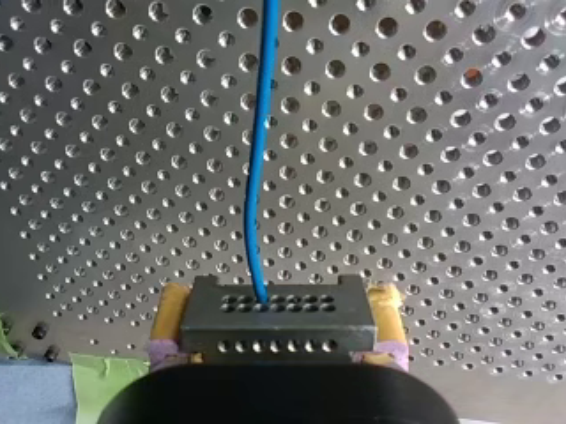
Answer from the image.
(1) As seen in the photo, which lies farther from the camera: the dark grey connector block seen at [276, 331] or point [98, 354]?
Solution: Point [98, 354]
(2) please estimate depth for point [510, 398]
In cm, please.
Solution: About 38.6 centimeters
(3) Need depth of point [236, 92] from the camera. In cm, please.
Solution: About 25.8 centimeters
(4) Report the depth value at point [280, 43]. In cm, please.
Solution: About 24.0 centimeters
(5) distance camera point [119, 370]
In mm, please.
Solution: About 428 millimeters
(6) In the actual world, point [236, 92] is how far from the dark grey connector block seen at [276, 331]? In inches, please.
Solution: About 6.9 inches
